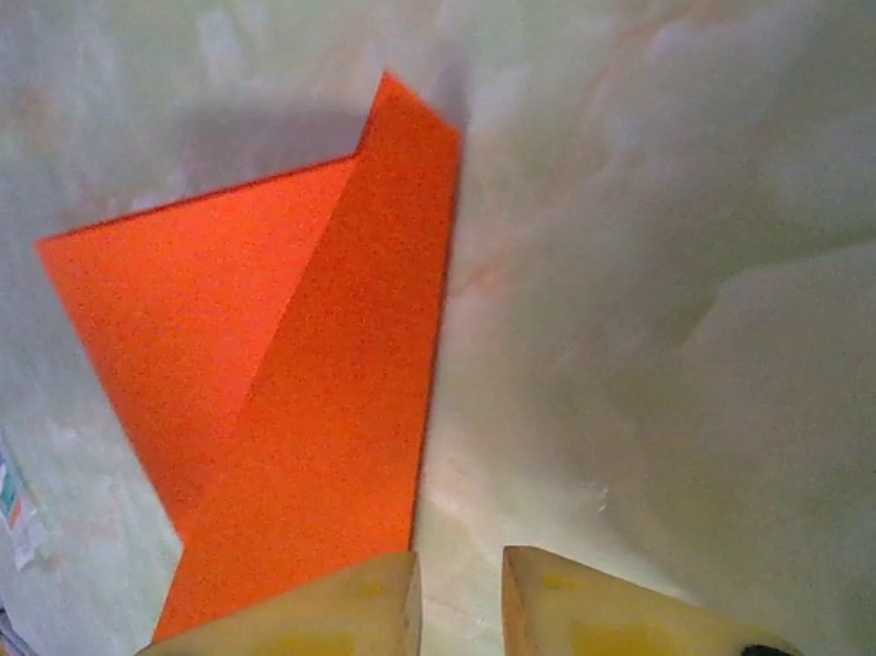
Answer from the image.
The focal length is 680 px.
- forward gap from the jaw tips along the gripper's axis to the paper at <246, 428>: 0.7 in
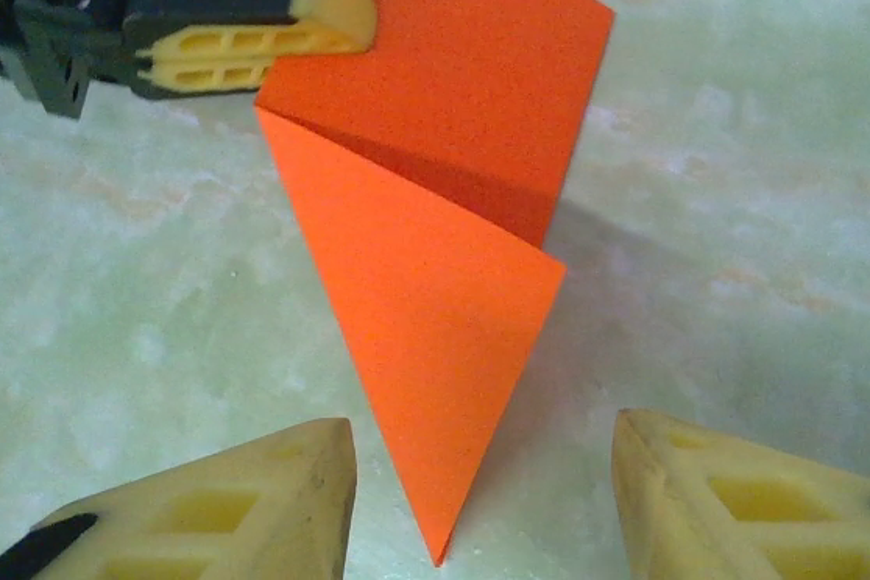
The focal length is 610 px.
- forward gap from the jaw tips along the gripper's axis to the orange-red paper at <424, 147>: 4.3 in
